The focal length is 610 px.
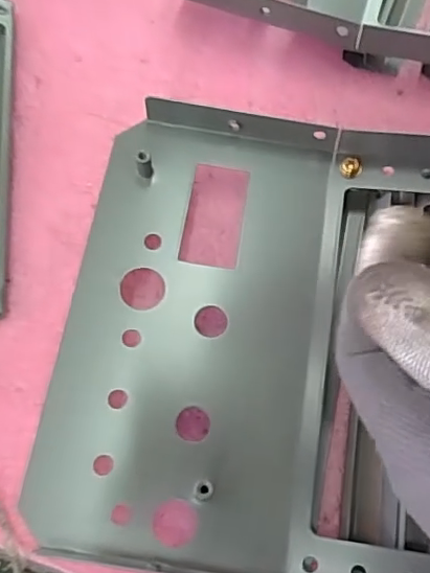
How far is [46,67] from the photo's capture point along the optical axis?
0.889ft

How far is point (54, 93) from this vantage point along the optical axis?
0.27m

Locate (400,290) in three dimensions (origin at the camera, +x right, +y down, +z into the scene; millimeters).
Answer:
(42, 1, 135)

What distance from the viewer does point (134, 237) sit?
21.5 centimetres

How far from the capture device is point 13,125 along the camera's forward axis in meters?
0.26

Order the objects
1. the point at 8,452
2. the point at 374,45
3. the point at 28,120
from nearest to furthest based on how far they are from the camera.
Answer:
the point at 8,452 < the point at 374,45 < the point at 28,120

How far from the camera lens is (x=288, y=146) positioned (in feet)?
0.75

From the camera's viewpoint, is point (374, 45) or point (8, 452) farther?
point (374, 45)

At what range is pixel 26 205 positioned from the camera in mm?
246

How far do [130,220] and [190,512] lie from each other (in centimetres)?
10.0

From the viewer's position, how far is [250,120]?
220 millimetres

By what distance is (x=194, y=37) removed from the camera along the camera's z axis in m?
0.27

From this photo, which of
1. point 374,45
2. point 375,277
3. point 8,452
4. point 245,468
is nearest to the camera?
point 375,277

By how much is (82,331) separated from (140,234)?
0.04m

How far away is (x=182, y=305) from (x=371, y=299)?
0.09 metres

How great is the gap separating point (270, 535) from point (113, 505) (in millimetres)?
48

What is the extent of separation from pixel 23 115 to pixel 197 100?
75 mm

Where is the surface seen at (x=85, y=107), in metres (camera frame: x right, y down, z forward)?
(-0.055, -0.077, 0.261)

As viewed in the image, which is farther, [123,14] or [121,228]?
[123,14]

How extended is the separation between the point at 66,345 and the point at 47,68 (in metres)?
0.14

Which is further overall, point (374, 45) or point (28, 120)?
point (28, 120)

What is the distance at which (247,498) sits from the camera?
0.19 m

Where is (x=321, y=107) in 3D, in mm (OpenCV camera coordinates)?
(45, -75, 252)
